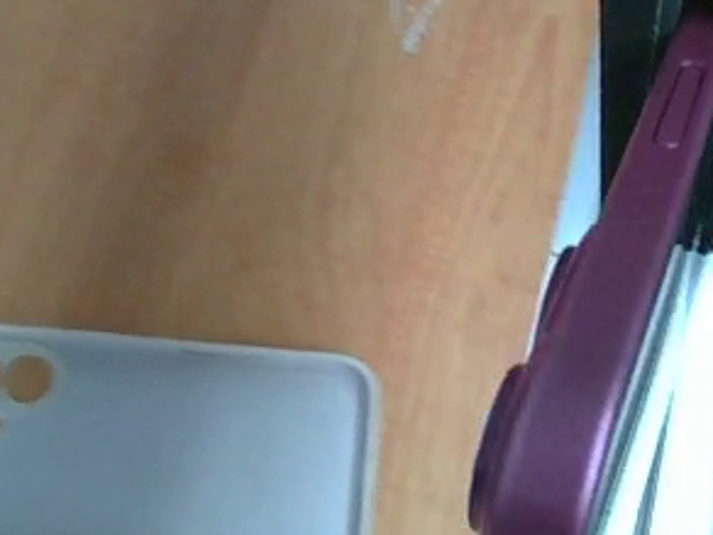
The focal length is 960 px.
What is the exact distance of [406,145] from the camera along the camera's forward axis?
369mm

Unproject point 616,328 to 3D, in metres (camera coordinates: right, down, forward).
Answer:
(0.023, 0.005, 0.082)

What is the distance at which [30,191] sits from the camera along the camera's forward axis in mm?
353

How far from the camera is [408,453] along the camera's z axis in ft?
1.087

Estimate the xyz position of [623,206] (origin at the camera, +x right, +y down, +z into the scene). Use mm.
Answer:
(27, -6, 93)

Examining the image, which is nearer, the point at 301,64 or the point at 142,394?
the point at 142,394

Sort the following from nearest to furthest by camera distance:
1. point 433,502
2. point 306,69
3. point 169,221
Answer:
1. point 433,502
2. point 169,221
3. point 306,69

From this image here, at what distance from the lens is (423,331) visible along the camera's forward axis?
346 mm

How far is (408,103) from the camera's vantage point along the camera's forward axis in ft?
1.231

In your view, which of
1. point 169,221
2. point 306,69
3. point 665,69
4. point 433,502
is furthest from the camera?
point 306,69

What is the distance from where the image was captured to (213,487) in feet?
1.054

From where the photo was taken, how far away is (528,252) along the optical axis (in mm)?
358

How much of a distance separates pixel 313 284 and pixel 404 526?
91 millimetres

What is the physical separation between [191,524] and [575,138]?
204 mm

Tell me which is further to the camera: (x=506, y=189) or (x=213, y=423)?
(x=506, y=189)

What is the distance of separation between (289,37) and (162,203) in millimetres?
84

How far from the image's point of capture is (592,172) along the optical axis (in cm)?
37.3

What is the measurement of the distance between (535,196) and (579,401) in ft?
0.973

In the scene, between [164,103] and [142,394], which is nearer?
[142,394]

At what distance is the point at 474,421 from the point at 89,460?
13.1 cm

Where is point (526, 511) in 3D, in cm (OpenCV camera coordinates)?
(1.3, 1.9, 7.3)

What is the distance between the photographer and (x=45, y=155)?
0.358m

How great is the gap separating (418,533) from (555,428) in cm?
25.9
